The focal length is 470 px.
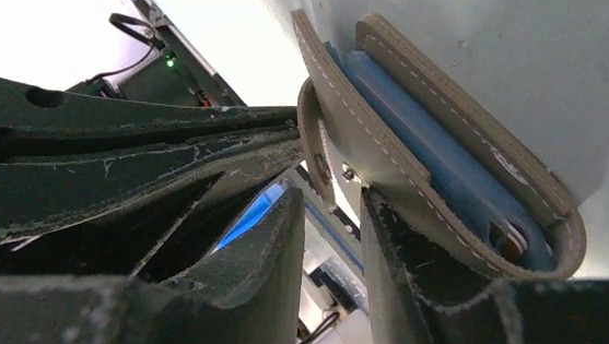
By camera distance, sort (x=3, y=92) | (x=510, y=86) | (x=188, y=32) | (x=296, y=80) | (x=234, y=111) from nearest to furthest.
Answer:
(x=510, y=86) < (x=3, y=92) < (x=234, y=111) < (x=296, y=80) < (x=188, y=32)

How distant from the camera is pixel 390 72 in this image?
0.102 meters

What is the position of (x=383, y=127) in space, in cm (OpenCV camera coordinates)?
(1.7, -1.0, 9.8)

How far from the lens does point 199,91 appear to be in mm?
432

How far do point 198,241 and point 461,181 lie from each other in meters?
0.107

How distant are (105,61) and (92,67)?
0.070ft

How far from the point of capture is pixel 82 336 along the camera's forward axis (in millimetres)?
34

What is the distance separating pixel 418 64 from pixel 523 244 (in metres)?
0.040

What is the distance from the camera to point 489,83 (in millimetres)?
81

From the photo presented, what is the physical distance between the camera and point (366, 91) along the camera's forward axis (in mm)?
103

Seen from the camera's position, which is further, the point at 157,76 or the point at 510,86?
the point at 157,76

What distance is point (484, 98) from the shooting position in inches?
3.34

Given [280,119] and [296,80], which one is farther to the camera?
[296,80]

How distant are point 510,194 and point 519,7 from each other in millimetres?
39

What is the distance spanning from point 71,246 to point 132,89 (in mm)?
319

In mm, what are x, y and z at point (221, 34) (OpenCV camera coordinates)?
(-45, -76, 257)

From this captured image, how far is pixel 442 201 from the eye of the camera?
0.090 m

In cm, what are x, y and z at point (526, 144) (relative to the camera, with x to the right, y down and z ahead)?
(4.1, -0.5, 8.3)

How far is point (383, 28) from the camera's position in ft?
0.315

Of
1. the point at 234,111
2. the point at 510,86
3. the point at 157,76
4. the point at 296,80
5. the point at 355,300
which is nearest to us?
the point at 510,86

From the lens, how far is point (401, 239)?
97 millimetres

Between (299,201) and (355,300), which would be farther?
(355,300)

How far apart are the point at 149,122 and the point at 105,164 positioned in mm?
19
